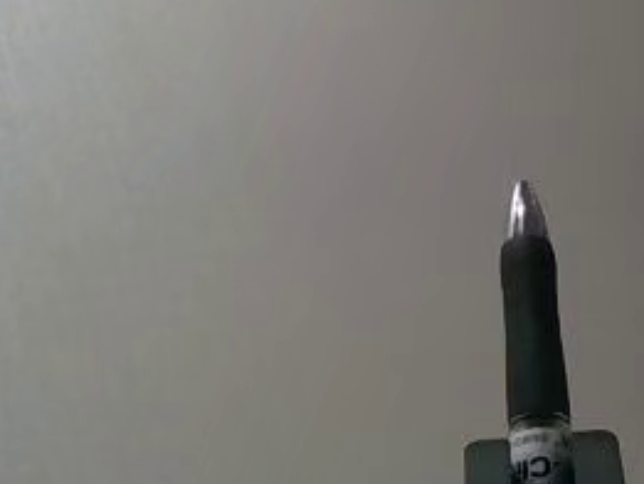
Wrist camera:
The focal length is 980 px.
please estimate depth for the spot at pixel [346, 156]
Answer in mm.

464

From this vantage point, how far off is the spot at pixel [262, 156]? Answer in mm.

453

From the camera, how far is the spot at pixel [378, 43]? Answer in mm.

485

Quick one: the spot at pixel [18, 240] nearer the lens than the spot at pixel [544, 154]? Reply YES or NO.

YES

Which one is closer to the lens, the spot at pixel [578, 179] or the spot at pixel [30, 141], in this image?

spot at pixel [30, 141]

